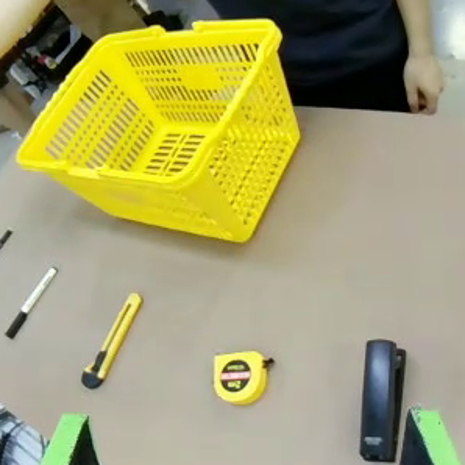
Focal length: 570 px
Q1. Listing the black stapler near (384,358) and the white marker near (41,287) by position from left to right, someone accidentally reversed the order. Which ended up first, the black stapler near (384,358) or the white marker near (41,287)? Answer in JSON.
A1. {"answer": "the black stapler"}

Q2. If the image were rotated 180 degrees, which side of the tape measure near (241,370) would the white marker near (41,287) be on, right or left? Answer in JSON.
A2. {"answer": "right"}

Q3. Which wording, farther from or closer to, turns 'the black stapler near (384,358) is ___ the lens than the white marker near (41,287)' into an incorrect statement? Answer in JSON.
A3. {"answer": "farther from"}

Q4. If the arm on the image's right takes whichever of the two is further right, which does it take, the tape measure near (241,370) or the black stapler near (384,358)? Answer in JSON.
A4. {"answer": "the black stapler"}

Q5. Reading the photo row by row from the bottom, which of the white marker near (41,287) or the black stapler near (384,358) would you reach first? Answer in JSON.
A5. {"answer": "the black stapler"}

